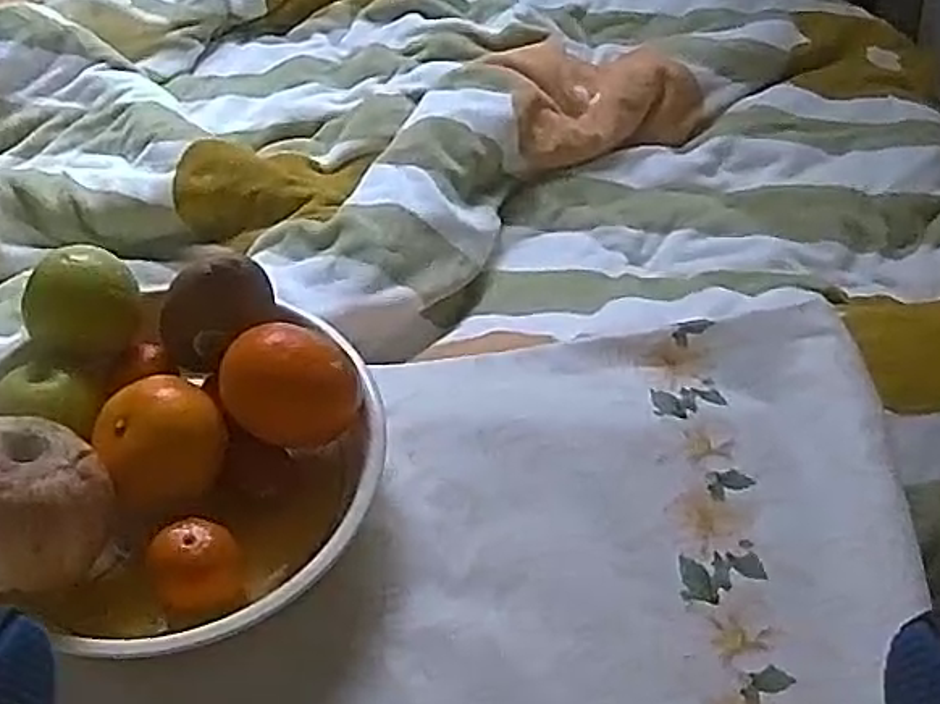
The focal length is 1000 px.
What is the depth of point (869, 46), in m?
1.09
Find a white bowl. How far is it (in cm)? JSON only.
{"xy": [357, 512], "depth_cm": 37.1}
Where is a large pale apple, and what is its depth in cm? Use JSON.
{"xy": [21, 504], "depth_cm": 32.1}
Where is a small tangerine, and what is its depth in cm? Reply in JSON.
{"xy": [196, 569], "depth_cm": 35.3}
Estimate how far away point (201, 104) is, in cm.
101.9
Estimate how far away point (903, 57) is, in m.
1.09
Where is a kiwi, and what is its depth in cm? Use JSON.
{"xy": [215, 310], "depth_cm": 41.1}
